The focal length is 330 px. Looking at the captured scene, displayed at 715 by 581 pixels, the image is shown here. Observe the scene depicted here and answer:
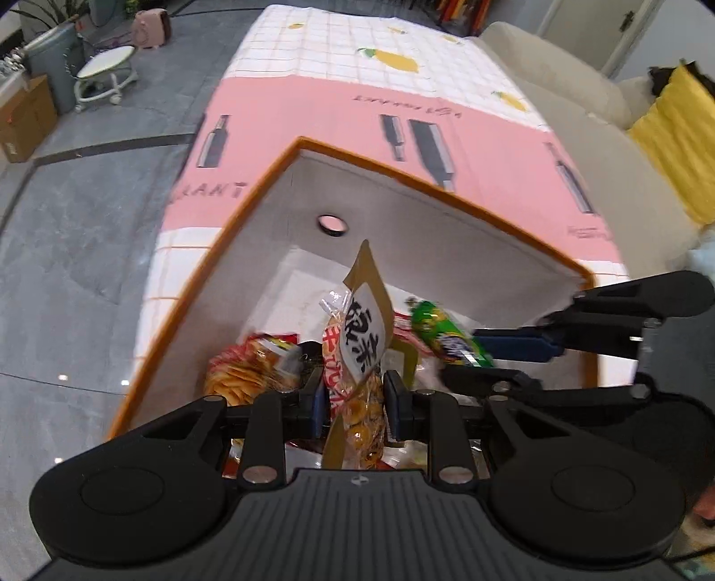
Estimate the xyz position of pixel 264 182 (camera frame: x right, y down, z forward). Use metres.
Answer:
(-0.049, -0.061, 0.160)

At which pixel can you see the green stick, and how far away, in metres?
(442,333), 0.175 metres

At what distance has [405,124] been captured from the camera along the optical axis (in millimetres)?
399

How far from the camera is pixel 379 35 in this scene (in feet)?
1.833

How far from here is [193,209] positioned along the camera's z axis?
275 millimetres

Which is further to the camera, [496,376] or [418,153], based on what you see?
[418,153]

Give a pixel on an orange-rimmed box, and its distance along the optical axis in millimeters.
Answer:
(308, 144), 181 millimeters

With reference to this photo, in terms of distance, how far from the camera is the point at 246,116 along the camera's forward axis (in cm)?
34.9

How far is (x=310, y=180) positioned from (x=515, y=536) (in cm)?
21.0

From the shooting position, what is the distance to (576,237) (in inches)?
14.86

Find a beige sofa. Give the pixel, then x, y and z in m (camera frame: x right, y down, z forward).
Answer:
[581,98], at (0.674, -0.616, 0.712)

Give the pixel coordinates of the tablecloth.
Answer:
(357, 111)

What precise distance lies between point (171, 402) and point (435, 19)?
2976 mm

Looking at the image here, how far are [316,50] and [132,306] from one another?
634mm

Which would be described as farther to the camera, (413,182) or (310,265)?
(310,265)

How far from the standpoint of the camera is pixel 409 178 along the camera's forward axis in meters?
0.185

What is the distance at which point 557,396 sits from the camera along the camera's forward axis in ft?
0.344

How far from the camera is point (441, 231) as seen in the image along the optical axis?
211 mm

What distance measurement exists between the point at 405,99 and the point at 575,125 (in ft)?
1.547

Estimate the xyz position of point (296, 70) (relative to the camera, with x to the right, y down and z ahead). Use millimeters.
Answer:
(-99, -354, 419)
